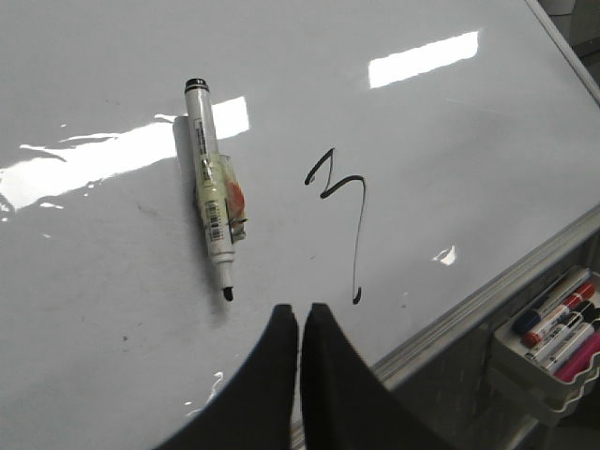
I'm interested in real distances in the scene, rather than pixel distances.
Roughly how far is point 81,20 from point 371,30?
8.84 inches

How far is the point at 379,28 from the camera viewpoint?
1.303 ft

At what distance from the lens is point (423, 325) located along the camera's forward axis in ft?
1.02

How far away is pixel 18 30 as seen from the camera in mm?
264

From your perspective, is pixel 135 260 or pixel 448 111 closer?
pixel 135 260

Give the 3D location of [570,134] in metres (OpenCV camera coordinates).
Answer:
(0.272, -0.072, 0.471)

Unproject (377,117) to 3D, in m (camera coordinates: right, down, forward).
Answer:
(0.059, -0.069, 0.359)

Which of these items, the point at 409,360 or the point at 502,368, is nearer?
the point at 409,360

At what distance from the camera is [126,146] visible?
0.27 m

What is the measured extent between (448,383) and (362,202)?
0.28 m

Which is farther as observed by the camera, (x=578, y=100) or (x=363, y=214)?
(x=578, y=100)

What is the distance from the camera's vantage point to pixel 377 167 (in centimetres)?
34.0

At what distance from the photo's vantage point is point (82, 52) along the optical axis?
0.28 m

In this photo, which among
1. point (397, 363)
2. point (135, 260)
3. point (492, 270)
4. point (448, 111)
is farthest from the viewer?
point (448, 111)

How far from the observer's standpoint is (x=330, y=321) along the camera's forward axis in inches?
4.03

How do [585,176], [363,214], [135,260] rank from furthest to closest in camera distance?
1. [585,176]
2. [363,214]
3. [135,260]

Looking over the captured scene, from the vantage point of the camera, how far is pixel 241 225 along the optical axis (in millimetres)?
275

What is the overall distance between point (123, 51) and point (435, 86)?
0.25m

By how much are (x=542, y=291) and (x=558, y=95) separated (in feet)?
0.76

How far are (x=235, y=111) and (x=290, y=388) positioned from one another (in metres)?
0.25

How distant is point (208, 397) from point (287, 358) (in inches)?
6.77

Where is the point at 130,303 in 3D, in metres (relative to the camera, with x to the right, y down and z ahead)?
(-0.087, 0.050, 0.238)

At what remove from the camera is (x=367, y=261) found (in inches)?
12.10
